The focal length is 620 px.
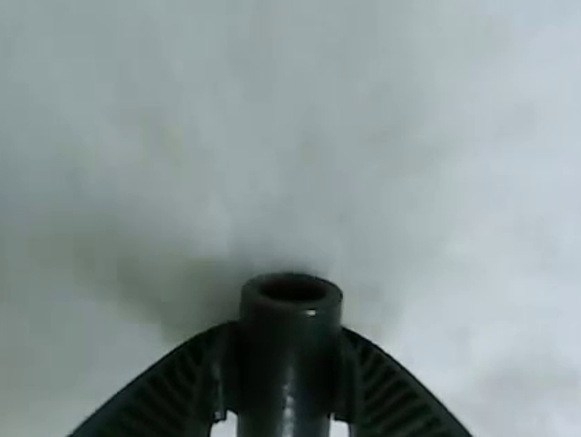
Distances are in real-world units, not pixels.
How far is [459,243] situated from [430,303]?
0.013 m

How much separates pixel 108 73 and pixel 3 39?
0.018 meters

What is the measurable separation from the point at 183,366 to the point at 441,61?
7.1 centimetres

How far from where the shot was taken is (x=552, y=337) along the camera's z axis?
0.391ft

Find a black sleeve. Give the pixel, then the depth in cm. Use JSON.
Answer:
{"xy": [289, 368], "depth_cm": 11.5}

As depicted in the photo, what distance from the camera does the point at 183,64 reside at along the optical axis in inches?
4.29

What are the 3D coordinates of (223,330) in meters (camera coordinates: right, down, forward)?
(-0.013, 0.022, 0.121)

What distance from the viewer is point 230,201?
0.114m

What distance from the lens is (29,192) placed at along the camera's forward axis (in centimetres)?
11.4

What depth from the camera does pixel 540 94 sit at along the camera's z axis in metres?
0.109

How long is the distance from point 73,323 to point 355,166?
62 millimetres

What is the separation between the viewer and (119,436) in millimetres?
96

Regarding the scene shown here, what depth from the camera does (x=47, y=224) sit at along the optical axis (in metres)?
0.115

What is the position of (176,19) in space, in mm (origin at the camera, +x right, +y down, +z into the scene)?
(-19, -33, 107)

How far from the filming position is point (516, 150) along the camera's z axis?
11.1 cm
